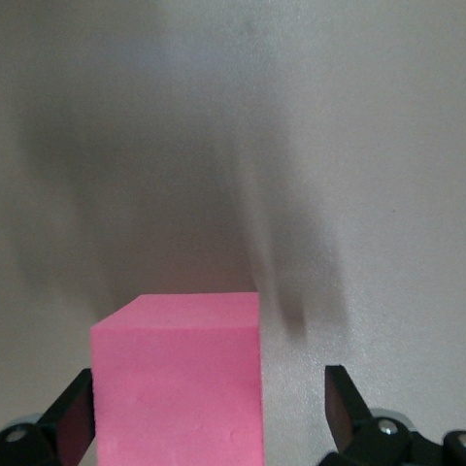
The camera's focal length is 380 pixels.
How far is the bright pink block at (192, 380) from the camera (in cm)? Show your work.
Physical size ≈ 5.6 cm
Edges: (93, 382), (260, 379)
Size in pixels = √((260 − 93)² + (382 − 379)²) = 167 px
Distance from the camera = focal length × physical size / size in pixels = 380 × 5.6 / 167 = 12.7 cm
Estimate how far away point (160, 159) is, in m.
0.183
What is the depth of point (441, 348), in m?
0.182
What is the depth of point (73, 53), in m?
0.183
